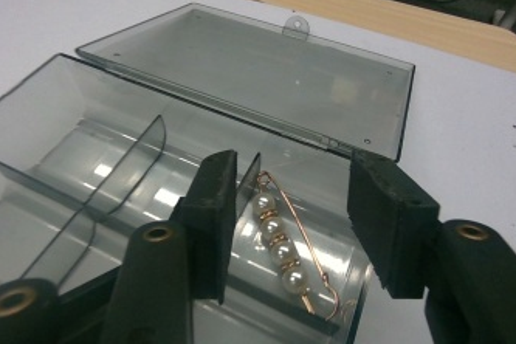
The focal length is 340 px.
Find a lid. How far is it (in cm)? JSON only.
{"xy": [245, 73], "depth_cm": 23.3}
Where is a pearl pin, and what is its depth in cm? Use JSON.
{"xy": [279, 244], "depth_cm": 16.1}
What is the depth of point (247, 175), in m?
0.162
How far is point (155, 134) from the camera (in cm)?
18.3
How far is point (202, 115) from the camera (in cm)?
17.2
